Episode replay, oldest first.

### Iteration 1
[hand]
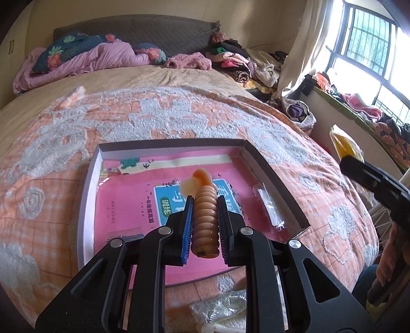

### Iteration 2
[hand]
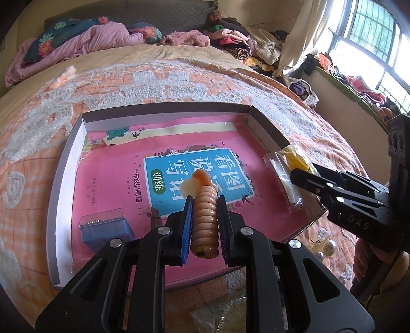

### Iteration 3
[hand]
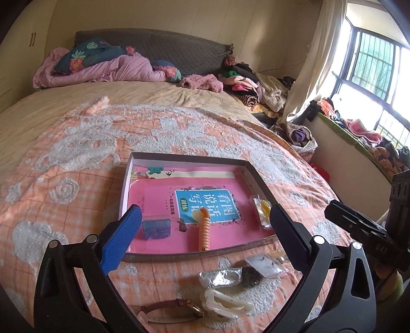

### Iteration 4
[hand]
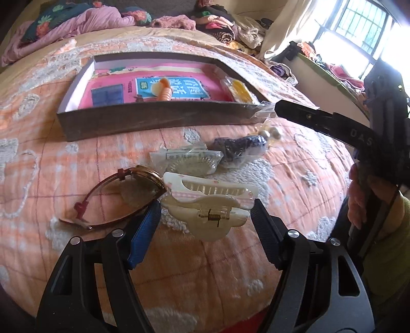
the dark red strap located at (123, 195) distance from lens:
0.12 m.
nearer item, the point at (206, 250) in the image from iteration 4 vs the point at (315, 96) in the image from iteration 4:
The point at (206, 250) in the image from iteration 4.
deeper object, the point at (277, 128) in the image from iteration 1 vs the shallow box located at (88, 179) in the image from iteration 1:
The point at (277, 128) in the image from iteration 1.
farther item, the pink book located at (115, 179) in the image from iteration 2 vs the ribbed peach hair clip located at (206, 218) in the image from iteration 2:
The pink book.
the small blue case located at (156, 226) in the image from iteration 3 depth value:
0.21 m.
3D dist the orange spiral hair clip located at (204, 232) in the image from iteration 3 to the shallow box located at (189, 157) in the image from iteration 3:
0.19 m.
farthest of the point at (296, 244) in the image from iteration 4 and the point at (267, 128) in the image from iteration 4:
The point at (267, 128) in the image from iteration 4.
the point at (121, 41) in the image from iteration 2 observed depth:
0.82 m.
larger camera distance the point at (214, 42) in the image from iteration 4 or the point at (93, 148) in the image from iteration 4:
The point at (214, 42) in the image from iteration 4.
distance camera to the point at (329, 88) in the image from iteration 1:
1.30 m.
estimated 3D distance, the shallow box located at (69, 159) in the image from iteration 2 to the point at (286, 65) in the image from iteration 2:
1.78 m.
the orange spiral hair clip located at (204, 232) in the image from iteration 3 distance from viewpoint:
0.24 m.
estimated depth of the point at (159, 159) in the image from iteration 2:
0.19 m.
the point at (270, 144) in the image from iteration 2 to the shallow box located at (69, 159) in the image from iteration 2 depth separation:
0.11 m.
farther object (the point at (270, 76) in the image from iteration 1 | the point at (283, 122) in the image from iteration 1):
The point at (270, 76) in the image from iteration 1.
